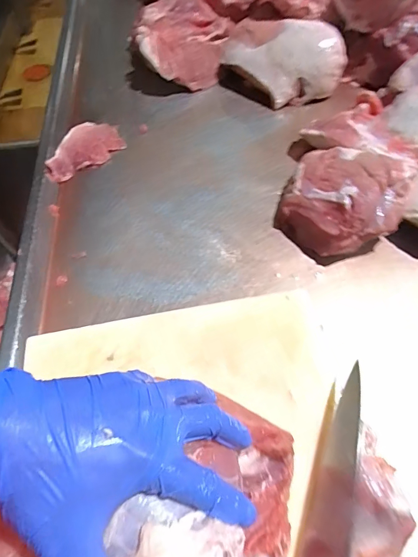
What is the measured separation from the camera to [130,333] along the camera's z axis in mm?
393

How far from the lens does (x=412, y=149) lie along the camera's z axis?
58.4 centimetres

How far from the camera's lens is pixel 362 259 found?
585mm

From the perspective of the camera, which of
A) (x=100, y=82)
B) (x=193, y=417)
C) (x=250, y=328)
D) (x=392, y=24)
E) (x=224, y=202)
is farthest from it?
(x=100, y=82)

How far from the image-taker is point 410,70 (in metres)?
0.715

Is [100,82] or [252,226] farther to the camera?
[100,82]

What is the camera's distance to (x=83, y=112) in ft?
2.594

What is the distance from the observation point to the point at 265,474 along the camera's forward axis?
297mm

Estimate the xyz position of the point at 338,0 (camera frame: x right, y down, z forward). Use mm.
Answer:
(245, -527, 726)

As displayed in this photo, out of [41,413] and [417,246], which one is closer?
[41,413]

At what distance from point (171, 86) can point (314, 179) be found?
1.372 ft

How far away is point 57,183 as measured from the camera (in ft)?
2.304

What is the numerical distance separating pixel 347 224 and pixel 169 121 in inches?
17.25

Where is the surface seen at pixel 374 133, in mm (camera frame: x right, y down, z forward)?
(264, -232, 611)

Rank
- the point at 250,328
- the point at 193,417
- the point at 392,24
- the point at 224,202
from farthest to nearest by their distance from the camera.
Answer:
the point at 392,24, the point at 224,202, the point at 250,328, the point at 193,417

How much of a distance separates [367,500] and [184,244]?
1.409ft

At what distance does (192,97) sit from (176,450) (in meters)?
0.774

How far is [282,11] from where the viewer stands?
0.758 metres

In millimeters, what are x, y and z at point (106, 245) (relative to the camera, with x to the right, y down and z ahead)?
(-168, -54, 631)

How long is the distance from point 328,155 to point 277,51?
0.955 ft

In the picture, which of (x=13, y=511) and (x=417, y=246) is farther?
(x=417, y=246)

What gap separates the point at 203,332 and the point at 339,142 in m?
0.414

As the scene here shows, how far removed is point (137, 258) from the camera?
0.614m
